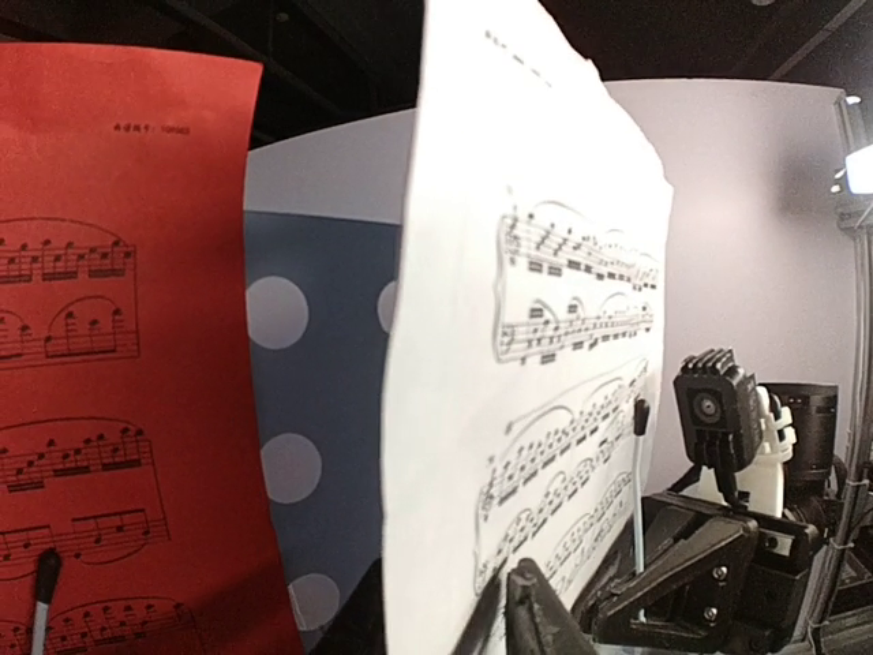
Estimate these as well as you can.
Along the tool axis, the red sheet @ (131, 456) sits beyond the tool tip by 0.6 centimetres.
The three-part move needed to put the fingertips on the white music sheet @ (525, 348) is 1.5 centimetres to the right, 4.6 centimetres up and 2.4 centimetres forward.
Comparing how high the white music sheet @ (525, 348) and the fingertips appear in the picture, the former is higher.
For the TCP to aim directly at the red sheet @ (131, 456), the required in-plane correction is 7.6 centimetres to the left and 2.5 centimetres up.
